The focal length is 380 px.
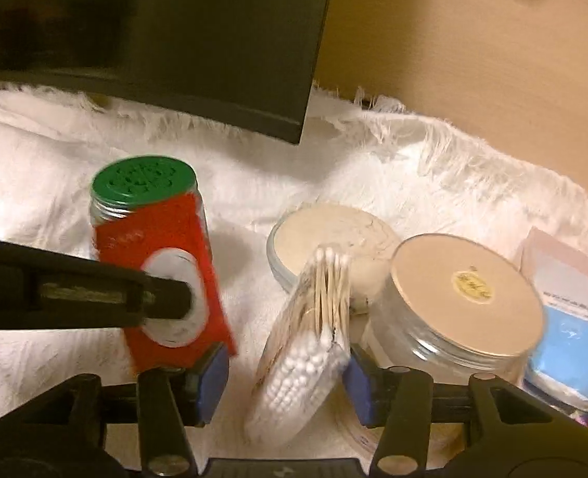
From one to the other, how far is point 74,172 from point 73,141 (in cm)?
6.3

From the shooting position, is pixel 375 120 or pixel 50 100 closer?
pixel 375 120

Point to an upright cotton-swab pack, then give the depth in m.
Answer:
(305,355), 0.115 m

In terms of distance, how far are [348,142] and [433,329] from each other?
9.24 inches

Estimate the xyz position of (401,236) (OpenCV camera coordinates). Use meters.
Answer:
(0.086, -0.002, 0.303)

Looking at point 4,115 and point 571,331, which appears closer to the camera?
point 571,331

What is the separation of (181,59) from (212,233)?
15.4 cm

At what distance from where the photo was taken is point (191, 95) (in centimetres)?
30.9

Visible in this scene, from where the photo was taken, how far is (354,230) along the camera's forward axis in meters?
0.28

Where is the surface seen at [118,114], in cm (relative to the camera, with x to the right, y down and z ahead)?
(-19.8, -14.5, 39.6)

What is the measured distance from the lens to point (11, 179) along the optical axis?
10.66 inches

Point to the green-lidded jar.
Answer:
(143, 191)

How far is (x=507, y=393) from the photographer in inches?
2.95

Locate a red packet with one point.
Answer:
(167, 272)

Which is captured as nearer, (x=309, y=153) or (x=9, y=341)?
(x=9, y=341)

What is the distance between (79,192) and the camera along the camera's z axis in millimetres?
275

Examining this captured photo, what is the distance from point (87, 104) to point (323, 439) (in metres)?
0.43

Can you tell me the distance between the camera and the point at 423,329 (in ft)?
0.41

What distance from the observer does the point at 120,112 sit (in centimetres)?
39.7

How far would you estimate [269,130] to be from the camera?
0.29m
